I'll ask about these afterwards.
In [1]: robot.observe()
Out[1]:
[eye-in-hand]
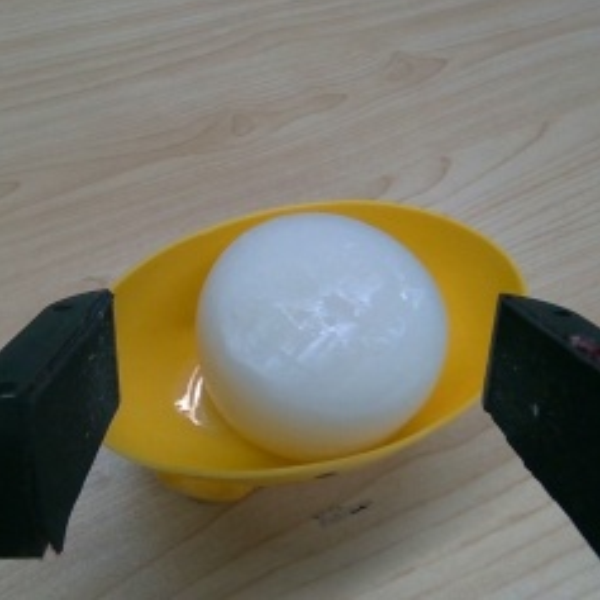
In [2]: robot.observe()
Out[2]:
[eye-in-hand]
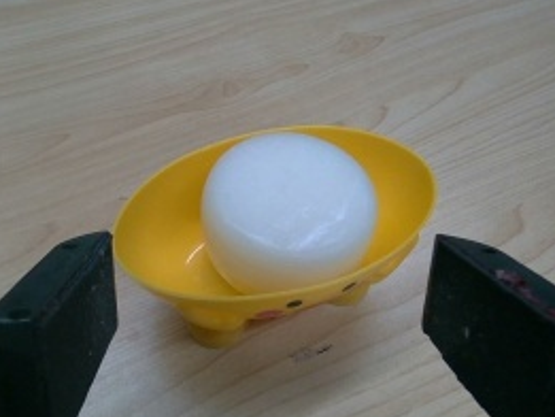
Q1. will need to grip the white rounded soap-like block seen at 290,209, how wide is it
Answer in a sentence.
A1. I'd say 63 mm.

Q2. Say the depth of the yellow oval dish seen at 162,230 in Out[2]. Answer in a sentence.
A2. It's about 187 mm away.

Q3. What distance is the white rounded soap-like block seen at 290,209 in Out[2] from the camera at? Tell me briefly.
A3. 161 mm.

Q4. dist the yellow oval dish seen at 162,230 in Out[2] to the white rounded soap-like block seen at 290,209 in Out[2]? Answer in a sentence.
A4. I get 55 mm.

